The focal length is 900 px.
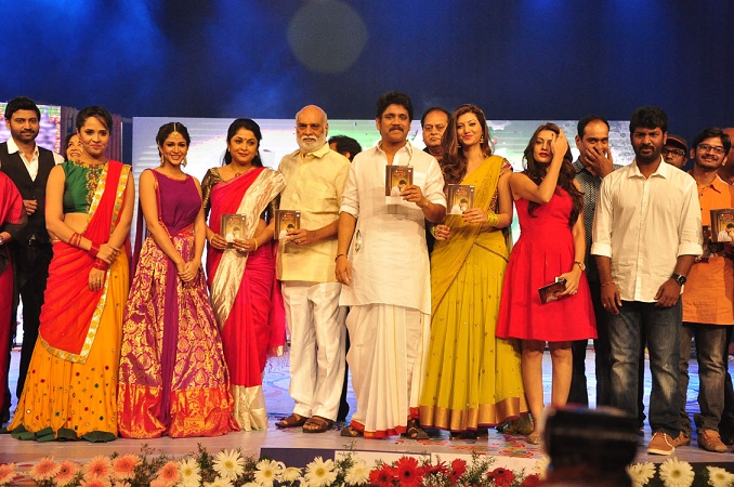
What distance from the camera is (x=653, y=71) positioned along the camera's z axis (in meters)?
10.0

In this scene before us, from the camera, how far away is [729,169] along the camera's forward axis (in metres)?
5.54

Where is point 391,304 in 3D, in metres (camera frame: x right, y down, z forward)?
(0.14, 0.34, 4.99)

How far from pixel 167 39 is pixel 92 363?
6070 mm

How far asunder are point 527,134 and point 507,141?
243 mm

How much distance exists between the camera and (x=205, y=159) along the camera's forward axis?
10438 millimetres

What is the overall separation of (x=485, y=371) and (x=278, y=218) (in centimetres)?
145

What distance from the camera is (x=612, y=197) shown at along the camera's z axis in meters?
4.86

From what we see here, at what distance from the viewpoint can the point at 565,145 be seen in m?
4.89

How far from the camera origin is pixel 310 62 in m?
10.2

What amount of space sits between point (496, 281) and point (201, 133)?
6.00 meters

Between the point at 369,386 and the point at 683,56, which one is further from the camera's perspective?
the point at 683,56

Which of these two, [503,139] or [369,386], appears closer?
[369,386]

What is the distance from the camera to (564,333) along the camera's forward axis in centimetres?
483

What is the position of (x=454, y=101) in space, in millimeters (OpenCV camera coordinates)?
(984, -1608, 10164)

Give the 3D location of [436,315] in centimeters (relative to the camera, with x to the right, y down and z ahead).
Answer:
(39, 41, 508)

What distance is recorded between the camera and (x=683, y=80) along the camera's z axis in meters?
9.98

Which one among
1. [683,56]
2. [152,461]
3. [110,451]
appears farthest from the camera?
[683,56]

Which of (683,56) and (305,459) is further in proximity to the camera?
(683,56)

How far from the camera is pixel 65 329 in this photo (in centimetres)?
500

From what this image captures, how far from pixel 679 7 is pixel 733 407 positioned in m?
6.31

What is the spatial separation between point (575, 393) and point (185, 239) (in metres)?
2.47

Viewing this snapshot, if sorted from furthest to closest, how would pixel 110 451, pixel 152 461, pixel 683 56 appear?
pixel 683 56, pixel 110 451, pixel 152 461
